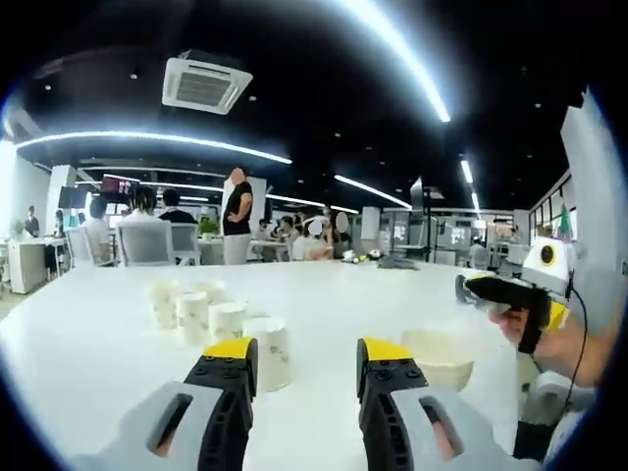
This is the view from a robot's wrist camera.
1. the depth at the standing person near column 236, row 217, in centimetres?
about 188.3 centimeters
2. How much farther into the scene does the point at column 189, row 152 lie than the point at column 203, row 310, in centimetres?
about 330.2 centimeters
3. What's the depth of the point at column 184, row 230 in this frame, in centimetres?
about 178.2 centimeters
4. dist the standing person near column 236, row 217 to the single paper cup near column 269, row 351, in centimetres?
about 184.8 centimeters
5. Has the single paper cup near column 269, row 351 got more than 33 centimeters of space between it and the camera?
nope
6. Camera distance of the point at column 410, row 287, in centimetres?
about 74.8 centimeters
7. Compute the depth of the point at column 139, row 236 in camera coordinates. (in centimetres)
about 94.8 centimeters
8. Determine whether the point at column 266, row 339 is located at a distance greater than 30 centimeters from the camera.
nope
